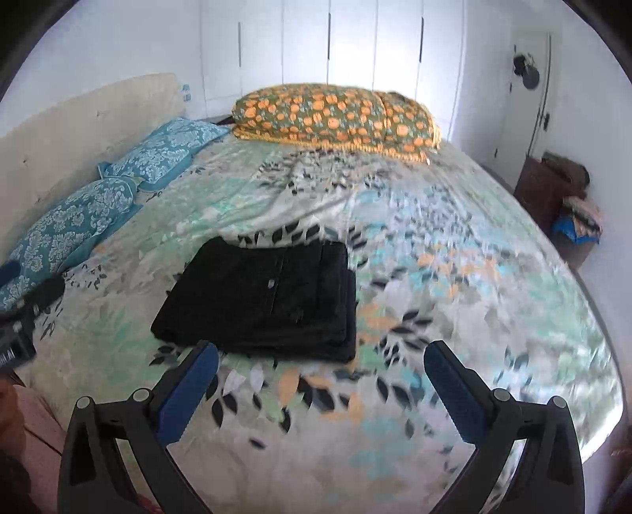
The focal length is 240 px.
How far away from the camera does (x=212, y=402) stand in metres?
0.271

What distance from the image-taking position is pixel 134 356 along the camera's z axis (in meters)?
0.304

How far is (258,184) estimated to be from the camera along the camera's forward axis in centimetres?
73.6

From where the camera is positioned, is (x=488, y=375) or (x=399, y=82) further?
(x=399, y=82)

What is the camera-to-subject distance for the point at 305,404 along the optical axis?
10.95 inches

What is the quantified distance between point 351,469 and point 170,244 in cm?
59.4

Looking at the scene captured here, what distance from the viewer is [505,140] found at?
203.2 cm

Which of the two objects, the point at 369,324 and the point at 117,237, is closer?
the point at 369,324

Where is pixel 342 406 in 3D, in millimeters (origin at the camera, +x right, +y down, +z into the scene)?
(29, 173, 276)

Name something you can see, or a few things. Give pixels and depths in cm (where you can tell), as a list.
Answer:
- cream headboard (79, 131)
- orange-flowered bolster (336, 119): 86.6 cm
- pants (265, 301): 35.1 cm

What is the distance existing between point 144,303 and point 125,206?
1.602 ft

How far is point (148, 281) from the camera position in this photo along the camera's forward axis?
43.5cm

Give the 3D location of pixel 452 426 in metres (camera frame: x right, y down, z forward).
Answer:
(0.178, 0.208, 0.239)

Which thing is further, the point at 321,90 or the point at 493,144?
the point at 493,144

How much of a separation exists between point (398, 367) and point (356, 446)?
0.426ft

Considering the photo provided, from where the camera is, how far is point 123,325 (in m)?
0.345

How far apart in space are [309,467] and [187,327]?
25.7cm

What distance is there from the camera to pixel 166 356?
1.027 feet
